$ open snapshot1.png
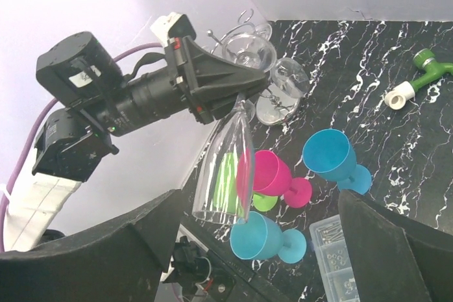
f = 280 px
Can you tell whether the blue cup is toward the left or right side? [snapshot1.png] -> right
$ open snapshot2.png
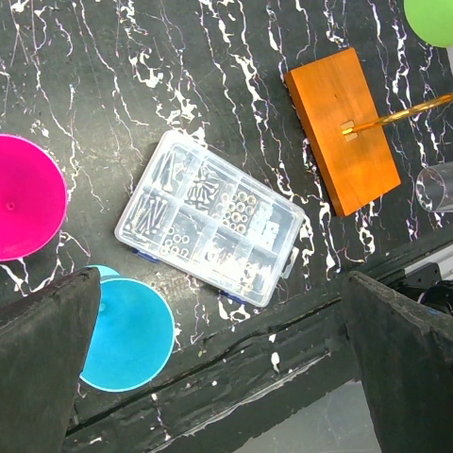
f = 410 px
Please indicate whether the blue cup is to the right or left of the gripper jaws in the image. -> left
